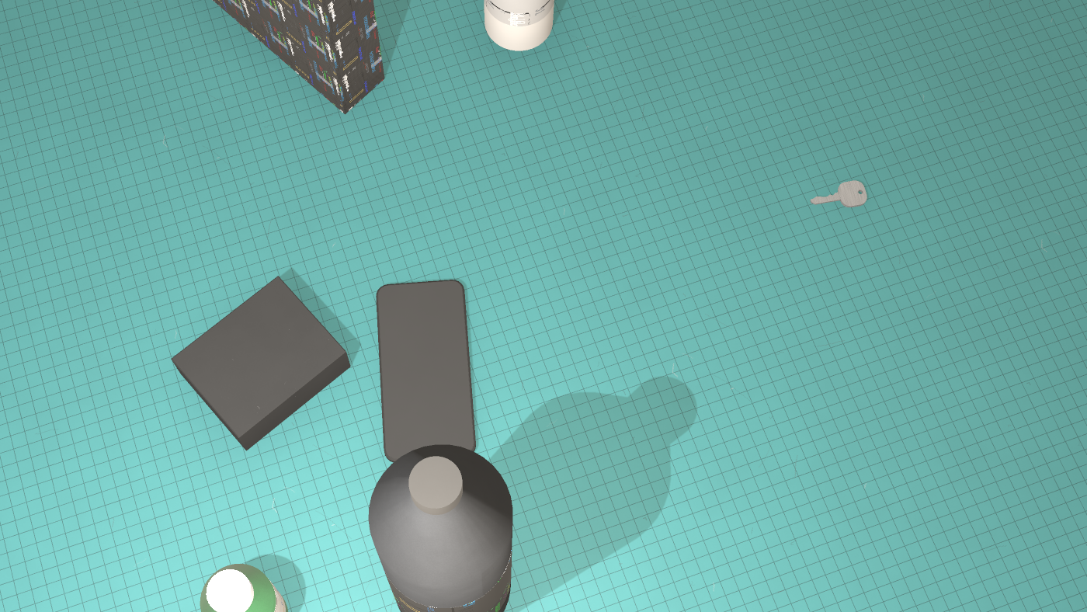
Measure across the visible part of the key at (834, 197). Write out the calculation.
Physical size ~ 4.7 cm
Endpoints: (811, 202), (865, 191)
Size in pixels = sqrt((865 - 811)**2 + (202 - 191)**2) = 55 px
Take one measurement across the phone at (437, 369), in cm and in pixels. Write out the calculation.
Physical size ~ 7.2 cm
Endpoints: (379, 374), (470, 367)
Size in pixels = sqrt((470 - 379)**2 + (374 - 367)**2) = 91 px
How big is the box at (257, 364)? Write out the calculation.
Physical size ~ 10.5 cm
Endpoints: (208, 405), (315, 318)
Size in pixels = sqrt((315 - 208)**2 + (405 - 318)**2) = 138 px
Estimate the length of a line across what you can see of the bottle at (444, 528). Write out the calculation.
Physical size ~ 8.5 cm
Endpoints: (369, 528), (512, 528)
Size in pixels = 512 - 369 = 143 px
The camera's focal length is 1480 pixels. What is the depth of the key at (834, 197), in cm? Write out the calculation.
Distance from the camera = focal length * physical size / size in pixels = 1480 * 4.7 / 55 = 126.5 cm
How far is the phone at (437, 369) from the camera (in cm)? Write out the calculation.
Distance from the camera = focal length * physical size / size in pixels = 1480 * 7.2 / 91 = 117.1 cm
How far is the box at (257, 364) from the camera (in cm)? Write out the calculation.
Distance from the camera = focal length * physical size / size in pixels = 1480 * 10.5 / 138 = 112.6 cm
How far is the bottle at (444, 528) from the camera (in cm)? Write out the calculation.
Distance from the camera = focal length * physical size / size in pixels = 1480 * 8.5 / 143 = 88.0 cm
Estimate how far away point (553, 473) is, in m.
1.149
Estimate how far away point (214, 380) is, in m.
1.129
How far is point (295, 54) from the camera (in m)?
1.235
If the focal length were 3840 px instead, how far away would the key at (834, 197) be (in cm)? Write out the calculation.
Distance from the camera = focal length * physical size / size in pixels = 3840 * 4.7 / 55 = 328.1 cm
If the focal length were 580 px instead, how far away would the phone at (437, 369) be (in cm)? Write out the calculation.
Distance from the camera = focal length * physical size / size in pixels = 580 * 7.2 / 91 = 45.9 cm
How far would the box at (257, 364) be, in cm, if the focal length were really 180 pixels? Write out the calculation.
Distance from the camera = focal length * physical size / size in pixels = 180 * 10.5 / 138 = 13.7 cm
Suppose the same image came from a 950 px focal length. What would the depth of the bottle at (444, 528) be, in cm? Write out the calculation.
Distance from the camera = focal length * physical size / size in pixels = 950 * 8.5 / 143 = 56.5 cm
